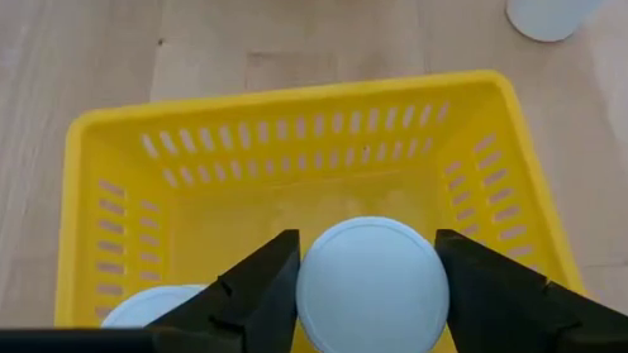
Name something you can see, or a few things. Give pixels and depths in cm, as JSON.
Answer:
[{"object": "white pill bottle", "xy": [372, 294], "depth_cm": 9.4}, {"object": "cap", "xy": [337, 306], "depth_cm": 9.4}]

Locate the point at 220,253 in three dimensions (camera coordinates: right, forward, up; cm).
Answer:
(-4.0, 17.9, -3.3)

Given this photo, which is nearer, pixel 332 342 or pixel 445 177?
pixel 332 342

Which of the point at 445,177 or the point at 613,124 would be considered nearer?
the point at 445,177

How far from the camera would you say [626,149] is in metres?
0.208

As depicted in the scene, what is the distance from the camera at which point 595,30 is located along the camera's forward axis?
0.236m

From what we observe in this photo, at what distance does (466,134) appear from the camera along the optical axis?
0.171m

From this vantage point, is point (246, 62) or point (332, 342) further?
point (246, 62)

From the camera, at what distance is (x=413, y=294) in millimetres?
94

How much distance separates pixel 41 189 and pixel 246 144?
101 mm

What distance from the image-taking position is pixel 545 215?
5.14 inches

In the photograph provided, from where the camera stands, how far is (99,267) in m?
0.132

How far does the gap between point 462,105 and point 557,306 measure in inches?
4.38

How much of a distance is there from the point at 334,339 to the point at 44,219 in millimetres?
154

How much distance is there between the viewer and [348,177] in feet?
0.637

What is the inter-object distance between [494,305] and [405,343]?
0.026 meters

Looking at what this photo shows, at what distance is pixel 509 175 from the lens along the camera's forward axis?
0.479ft

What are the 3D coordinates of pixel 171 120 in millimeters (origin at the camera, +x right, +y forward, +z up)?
(-50, 145, 20)
